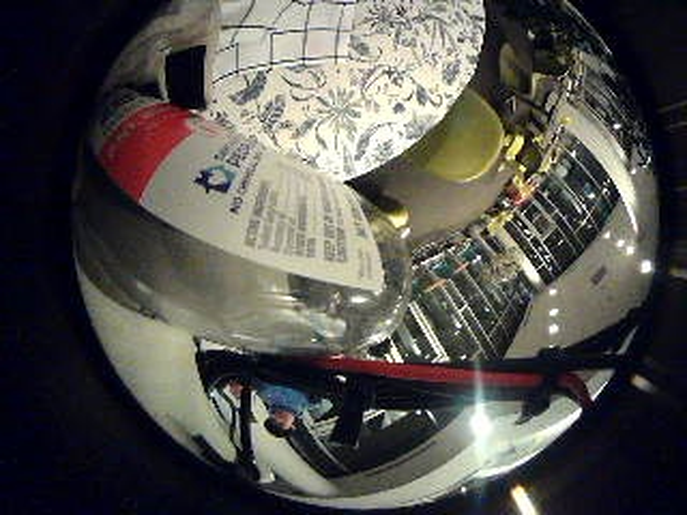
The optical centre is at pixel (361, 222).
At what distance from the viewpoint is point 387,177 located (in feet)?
5.410

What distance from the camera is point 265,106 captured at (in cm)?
22.8

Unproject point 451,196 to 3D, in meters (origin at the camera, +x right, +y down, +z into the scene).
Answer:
(1.466, -0.328, 2.541)

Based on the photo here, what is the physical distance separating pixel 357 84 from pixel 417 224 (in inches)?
105.14

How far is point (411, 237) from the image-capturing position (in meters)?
3.039

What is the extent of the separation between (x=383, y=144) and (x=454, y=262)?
3571 mm

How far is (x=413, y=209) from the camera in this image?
232.1 centimetres

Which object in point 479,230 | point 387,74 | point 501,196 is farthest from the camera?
point 501,196

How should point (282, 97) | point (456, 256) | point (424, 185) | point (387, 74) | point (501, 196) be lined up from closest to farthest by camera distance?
point (282, 97) < point (387, 74) < point (424, 185) < point (456, 256) < point (501, 196)

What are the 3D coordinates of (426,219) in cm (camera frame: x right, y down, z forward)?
(107.5, 7.7, 277.2)

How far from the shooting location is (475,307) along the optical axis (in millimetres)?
3209

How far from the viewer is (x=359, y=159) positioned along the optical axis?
419mm

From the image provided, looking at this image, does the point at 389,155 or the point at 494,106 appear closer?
the point at 389,155

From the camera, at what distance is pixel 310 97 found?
0.256 metres

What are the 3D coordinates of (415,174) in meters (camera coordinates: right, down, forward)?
(0.578, -0.476, 1.807)

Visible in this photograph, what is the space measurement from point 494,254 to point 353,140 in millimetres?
5270

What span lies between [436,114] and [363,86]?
248 mm

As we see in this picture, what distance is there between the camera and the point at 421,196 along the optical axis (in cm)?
216.9

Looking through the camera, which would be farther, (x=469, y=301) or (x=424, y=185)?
(x=469, y=301)

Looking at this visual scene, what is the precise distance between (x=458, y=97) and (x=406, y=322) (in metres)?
3.908

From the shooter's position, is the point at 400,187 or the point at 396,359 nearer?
the point at 400,187

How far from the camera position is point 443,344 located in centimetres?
286.0

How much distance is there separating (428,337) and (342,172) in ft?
12.800
